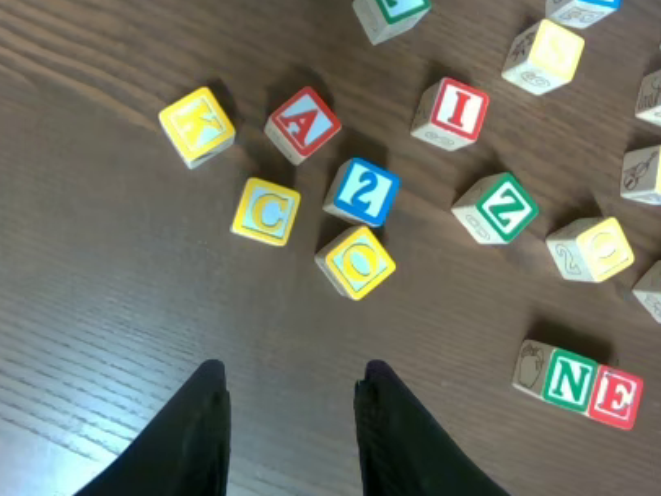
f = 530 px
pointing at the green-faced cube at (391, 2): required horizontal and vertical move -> Right 5.8 cm, up 4.3 cm
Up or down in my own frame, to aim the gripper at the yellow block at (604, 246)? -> Down
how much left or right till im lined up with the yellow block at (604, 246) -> Right 18.4 cm
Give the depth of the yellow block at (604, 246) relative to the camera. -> 30.5 cm
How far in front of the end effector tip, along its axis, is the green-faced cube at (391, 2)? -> 24.6 cm
